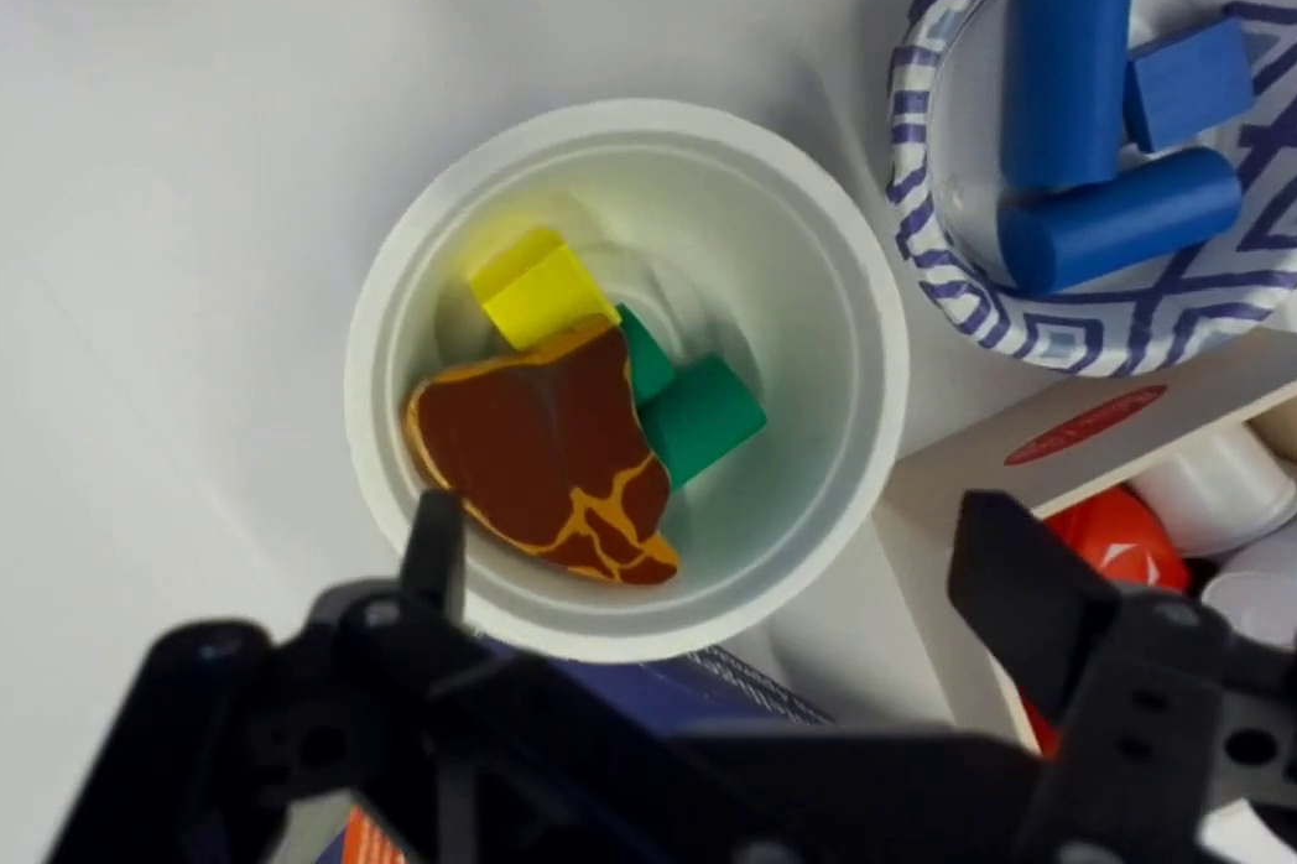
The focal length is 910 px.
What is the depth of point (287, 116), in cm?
28.0
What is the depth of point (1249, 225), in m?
0.289
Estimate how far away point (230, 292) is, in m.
0.293
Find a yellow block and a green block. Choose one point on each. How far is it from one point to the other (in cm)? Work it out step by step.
Yellow block: at (536, 290), depth ≈ 26.1 cm
Green block: at (702, 416), depth ≈ 28.3 cm
Gap in the image plane ≈ 6.3 cm
Depth gap = 28.3 − 26.1 = 2.2 cm
Distance = √(gap in the image plane² + depth gap²) = √(6.3² + 2.2²) = 6.7 cm
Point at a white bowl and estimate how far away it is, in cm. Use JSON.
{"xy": [718, 234], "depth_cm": 27.2}
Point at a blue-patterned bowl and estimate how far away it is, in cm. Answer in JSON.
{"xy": [1152, 315], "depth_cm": 29.0}
